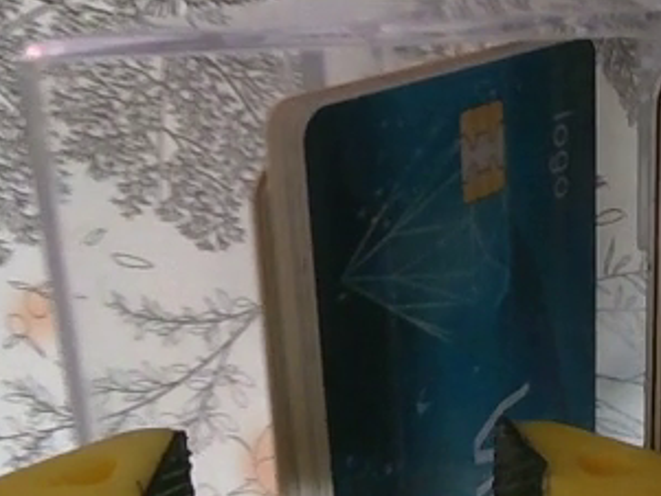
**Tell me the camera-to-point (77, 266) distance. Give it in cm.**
I'd estimate 18.8cm.

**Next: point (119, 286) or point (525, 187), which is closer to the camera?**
Pretty sure it's point (525, 187).

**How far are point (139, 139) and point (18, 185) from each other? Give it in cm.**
The distance is about 3.6cm.

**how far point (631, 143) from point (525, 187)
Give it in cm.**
2.7cm or so.

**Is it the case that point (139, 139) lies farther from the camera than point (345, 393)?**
Yes.

